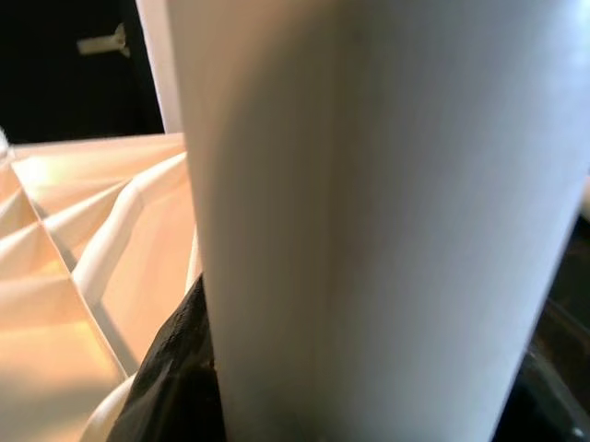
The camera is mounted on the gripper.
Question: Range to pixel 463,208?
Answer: 4.8 centimeters

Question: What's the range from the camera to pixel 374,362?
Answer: 5.6 centimeters

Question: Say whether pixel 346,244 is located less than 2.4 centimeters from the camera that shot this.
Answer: no

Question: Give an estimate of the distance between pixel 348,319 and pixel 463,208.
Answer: 2.2 centimeters

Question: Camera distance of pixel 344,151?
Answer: 4.6 centimeters

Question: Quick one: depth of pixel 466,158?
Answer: 4.6 centimeters

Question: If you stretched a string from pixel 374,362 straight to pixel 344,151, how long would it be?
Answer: 3.2 centimeters

